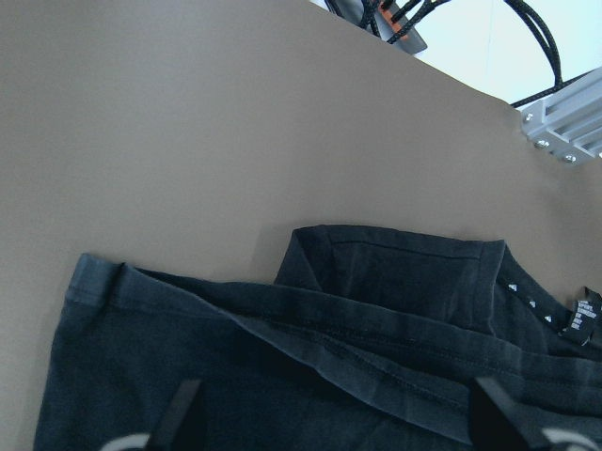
Q1. Point (581, 152) — depth, in mm? A rough figure will do.
A1. ~369 millimetres

Q2. distance point (390, 36) and point (198, 388)
In mm, please. A rough figure will do.
A2. ~370 millimetres

Q3. Report the point-to-point distance between point (436, 414) and point (483, 191). In mm, please. A rough figure will do.
A3. ~175 millimetres

Q4. Report the point-to-point distance between point (344, 214) and point (113, 256). In mm, please. A rough figure will do.
A4. ~144 millimetres

Q5. How far back from the lens is point (390, 36), in mm? A rough figure will do.
A5. ~403 millimetres

Q6. What's the range from the camera to point (344, 214), in mm? A rough figure will do.
A6. ~291 millimetres

Q7. Is point (436, 414) more in the foreground than point (198, 388)?
A7. No

